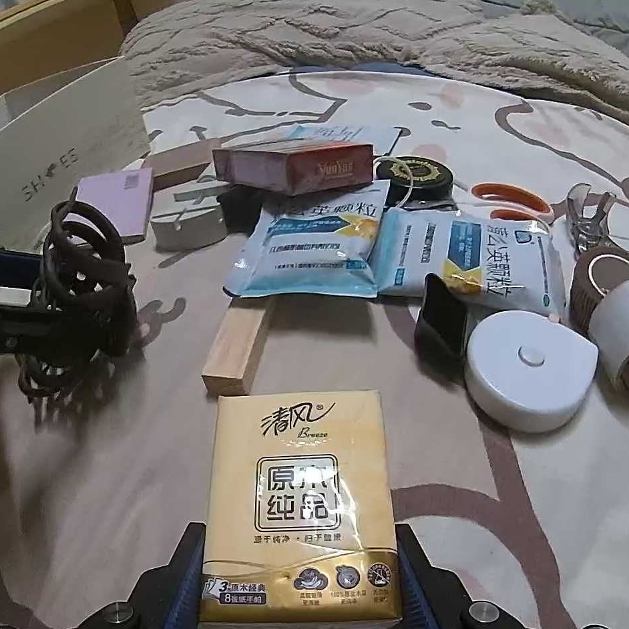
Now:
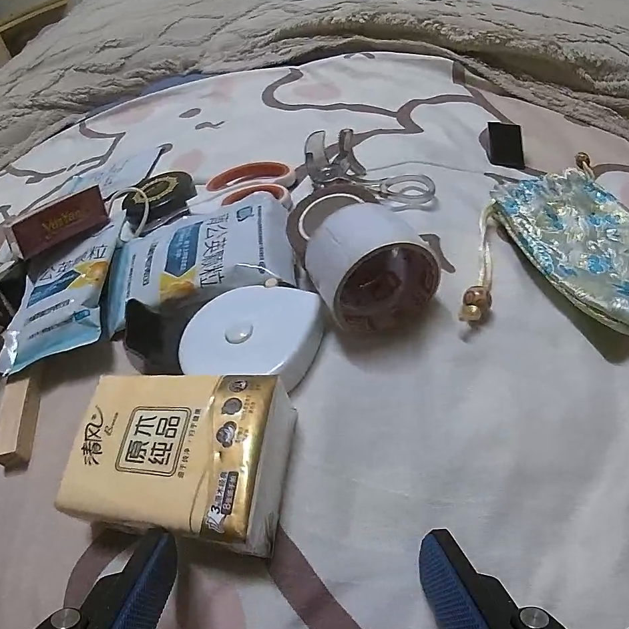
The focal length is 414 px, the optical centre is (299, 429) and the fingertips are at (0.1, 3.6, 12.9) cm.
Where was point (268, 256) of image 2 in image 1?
[551, 291]
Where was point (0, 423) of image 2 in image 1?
[220, 342]
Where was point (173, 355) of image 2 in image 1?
[464, 349]
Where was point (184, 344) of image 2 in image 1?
[473, 343]
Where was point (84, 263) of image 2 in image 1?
[352, 214]
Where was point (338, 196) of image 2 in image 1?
[618, 259]
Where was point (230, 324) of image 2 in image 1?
[523, 344]
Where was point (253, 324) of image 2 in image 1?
[545, 354]
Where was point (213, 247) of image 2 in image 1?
[496, 257]
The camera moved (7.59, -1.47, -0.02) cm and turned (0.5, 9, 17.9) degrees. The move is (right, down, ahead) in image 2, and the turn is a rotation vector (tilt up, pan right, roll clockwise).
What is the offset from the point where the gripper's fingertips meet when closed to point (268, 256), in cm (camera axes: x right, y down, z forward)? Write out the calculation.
In image 1: (551, 291)
Lens distortion: too large to triangulate
Depth ≈ 16.4 cm
Right of the camera ≈ -1.3 cm
Down from the camera ≈ -7.3 cm
Offset = (right, down, depth) - fingertips = (-1.3, -7.3, 16.4) - (0.1, 3.6, 12.9) = (-1.4, -10.9, 3.5) cm
Between the fingers? no
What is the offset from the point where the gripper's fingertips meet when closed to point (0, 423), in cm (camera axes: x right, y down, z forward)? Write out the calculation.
In image 1: (220, 342)
Lens distortion: too large to triangulate
Depth ≈ 16.0 cm
Right of the camera ≈ -14.3 cm
Down from the camera ≈ -0.3 cm
Offset = (right, down, depth) - fingertips = (-14.3, -0.3, 16.0) - (0.1, 3.6, 12.9) = (-14.4, -3.9, 3.1) cm
Between the fingers? no
